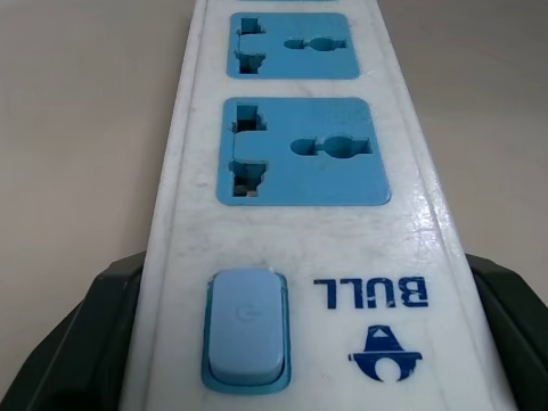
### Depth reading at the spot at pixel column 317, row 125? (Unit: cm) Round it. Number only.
10

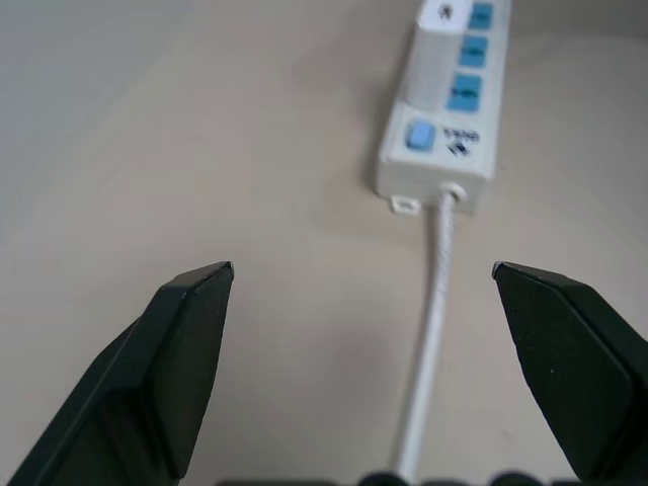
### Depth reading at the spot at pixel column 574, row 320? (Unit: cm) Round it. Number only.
7

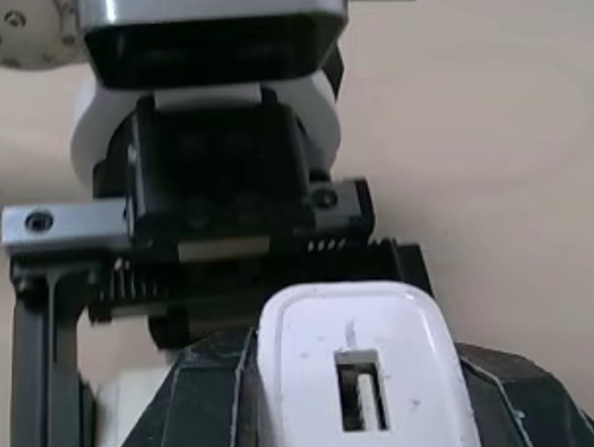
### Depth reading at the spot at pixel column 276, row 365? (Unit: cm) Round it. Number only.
8

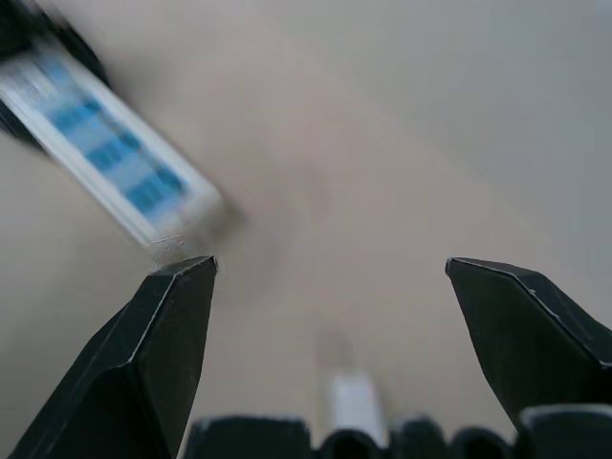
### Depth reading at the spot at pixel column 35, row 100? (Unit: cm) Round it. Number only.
26

